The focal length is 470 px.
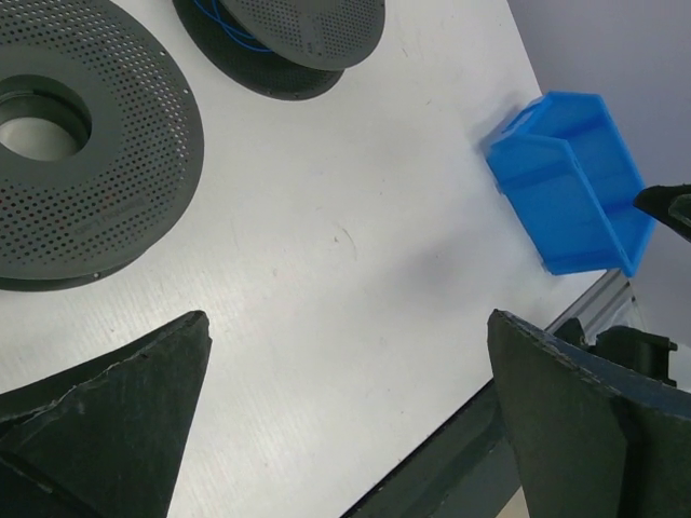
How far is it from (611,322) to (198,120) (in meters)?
0.749

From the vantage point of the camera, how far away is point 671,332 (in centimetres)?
83.0

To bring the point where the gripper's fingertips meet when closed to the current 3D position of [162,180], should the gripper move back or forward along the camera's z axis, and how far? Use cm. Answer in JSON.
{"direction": "forward", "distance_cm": 16.8}

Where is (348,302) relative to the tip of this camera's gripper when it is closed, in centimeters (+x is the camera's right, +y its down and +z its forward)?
(0.2, 2.4, 32.1)

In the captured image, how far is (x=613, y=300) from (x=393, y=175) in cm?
52.2

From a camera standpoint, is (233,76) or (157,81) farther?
(233,76)

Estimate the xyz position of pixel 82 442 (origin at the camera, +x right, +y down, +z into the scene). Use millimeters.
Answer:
(-45, 31, 77)

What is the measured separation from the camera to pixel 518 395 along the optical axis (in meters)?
0.117

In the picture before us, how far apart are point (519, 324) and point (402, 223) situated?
41.1 centimetres

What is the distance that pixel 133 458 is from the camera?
9.5 cm

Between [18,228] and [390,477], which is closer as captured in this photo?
[18,228]

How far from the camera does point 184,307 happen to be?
14.84 inches

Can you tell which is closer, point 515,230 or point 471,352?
point 471,352

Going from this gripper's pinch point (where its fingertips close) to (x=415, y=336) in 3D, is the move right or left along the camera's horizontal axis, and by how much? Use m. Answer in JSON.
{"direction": "right", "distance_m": 0.076}

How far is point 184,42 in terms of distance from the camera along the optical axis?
41.3cm

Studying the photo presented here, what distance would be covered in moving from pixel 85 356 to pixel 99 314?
3.1 cm

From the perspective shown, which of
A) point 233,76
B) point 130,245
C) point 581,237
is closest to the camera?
point 130,245

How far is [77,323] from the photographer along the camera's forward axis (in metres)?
0.329

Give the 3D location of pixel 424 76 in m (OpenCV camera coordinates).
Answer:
(0.101, -0.236, 0.595)

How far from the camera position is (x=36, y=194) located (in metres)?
0.275

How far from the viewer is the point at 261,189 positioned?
435 millimetres

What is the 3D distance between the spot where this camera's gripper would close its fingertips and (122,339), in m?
0.262

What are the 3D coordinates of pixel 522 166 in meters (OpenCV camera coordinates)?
(0.230, -0.121, 0.599)

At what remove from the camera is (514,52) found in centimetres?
73.8

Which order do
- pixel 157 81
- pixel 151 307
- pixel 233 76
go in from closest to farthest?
1. pixel 157 81
2. pixel 151 307
3. pixel 233 76

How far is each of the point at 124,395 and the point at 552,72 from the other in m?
0.881

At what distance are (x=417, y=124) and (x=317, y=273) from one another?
24.4cm
